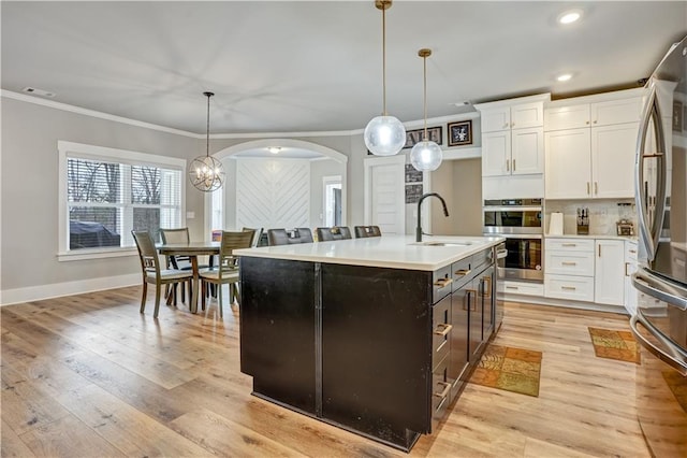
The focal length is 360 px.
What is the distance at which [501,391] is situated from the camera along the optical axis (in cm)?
216

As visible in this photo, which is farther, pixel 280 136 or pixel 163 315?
pixel 280 136

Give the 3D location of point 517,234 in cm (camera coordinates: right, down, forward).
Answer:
(208, 7, 434)

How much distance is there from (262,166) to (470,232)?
5069 millimetres

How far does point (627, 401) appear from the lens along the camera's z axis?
2.04 metres

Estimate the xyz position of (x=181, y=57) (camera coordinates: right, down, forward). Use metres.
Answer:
(-1.48, -1.57, 3.34)

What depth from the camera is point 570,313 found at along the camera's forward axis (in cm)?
397

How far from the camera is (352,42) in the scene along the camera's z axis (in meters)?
3.07

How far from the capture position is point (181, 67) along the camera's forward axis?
11.7ft

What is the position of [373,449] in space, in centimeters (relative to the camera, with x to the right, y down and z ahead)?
(13, 98, 161)

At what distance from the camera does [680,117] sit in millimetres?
1335

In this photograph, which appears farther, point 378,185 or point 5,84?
point 378,185

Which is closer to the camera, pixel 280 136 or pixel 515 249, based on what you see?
pixel 515 249

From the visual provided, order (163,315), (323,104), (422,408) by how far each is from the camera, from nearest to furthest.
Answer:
(422,408) < (163,315) < (323,104)

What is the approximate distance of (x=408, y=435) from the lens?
5.32 feet

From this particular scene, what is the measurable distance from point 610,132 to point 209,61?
4.30 m

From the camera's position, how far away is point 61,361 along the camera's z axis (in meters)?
2.59

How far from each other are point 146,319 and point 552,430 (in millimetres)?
3546

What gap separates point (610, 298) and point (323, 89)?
391 cm

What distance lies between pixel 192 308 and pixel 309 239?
1.96 m

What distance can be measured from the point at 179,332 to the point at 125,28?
2.54 m

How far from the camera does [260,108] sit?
4.91m

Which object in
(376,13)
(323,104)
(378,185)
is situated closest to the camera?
(376,13)
